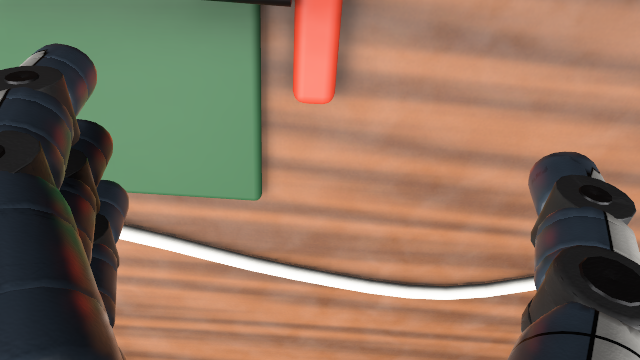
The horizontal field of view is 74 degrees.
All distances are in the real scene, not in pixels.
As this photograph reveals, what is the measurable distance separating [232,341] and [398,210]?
1.037 feet

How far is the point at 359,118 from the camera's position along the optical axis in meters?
0.387

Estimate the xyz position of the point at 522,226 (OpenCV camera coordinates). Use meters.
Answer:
(0.221, 0.051, 0.461)

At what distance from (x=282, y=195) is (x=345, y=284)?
140 millimetres

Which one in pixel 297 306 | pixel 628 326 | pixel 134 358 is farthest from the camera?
pixel 134 358

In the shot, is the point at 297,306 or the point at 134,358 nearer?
the point at 297,306

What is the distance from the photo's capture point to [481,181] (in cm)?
42.7

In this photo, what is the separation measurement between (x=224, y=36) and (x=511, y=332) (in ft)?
1.710

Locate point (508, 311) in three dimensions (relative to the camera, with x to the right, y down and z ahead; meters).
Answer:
(0.244, 0.170, 0.547)

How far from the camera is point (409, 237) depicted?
473mm

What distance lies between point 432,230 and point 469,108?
14.8 cm

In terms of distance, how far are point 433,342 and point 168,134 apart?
448 mm

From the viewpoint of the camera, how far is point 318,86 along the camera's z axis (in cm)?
33.7

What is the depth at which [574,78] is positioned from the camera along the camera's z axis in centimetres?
36.3

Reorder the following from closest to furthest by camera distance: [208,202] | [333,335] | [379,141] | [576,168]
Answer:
[576,168], [379,141], [208,202], [333,335]

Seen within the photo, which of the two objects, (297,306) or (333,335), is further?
(333,335)

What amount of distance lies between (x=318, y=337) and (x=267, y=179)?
27.3cm

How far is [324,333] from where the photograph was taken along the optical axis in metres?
0.578

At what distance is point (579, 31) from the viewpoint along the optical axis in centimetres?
34.0

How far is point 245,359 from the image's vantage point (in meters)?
0.617

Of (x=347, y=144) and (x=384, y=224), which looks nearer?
(x=347, y=144)

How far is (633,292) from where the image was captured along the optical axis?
83 millimetres

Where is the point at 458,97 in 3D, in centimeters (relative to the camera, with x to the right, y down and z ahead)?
(12.2, -7.3, 37.4)
